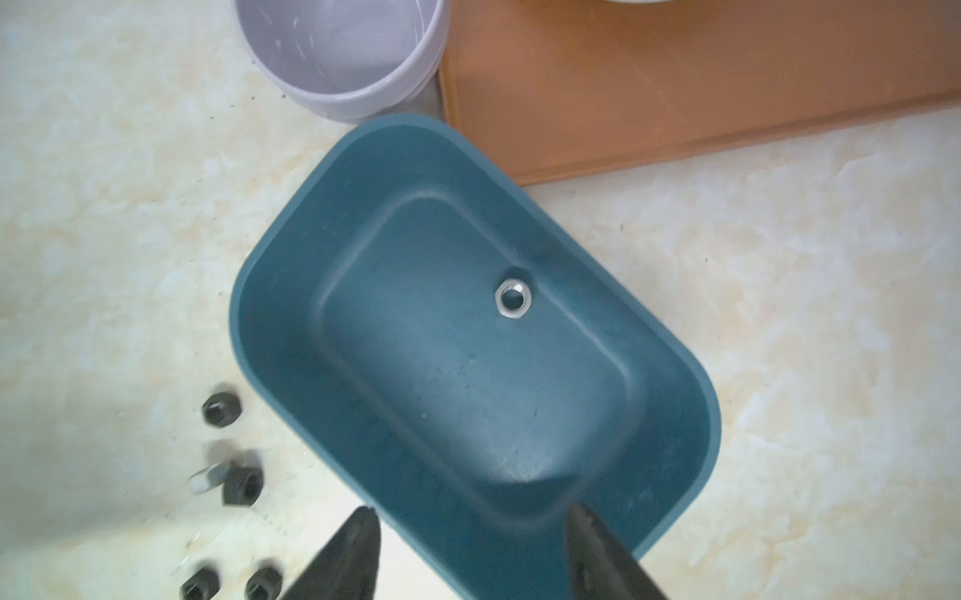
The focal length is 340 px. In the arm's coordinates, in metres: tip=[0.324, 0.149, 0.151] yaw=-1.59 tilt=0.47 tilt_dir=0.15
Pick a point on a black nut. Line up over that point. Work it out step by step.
Black nut: pixel (221, 407)
Where the gripper would land: (492, 397)
Gap right in the picture ≈ -0.194 m
Gap up in the picture ≈ -0.010 m
Picture right, in the arm's axes = (cos(yaw), sin(yaw)) = (cos(-1.59), sin(-1.59)) = (-0.019, -1.000)
Picture up, in the arm's axes = (-sin(yaw), cos(yaw)) = (1.000, -0.019)
Move = gap right × picture right + gap up × picture up = -0.194 × (-0.019, -1.000) + (-0.010) × (1.000, -0.019) = (-0.006, 0.194) m
Target = tip + move = (0.324, 0.149) + (-0.006, 0.194) = (0.318, 0.343) m
Length of the move = √((-0.006)² + 0.194²) = 0.194 m
Already lined up (within 0.02 m)? 0.194 ≥ 0.02, so no
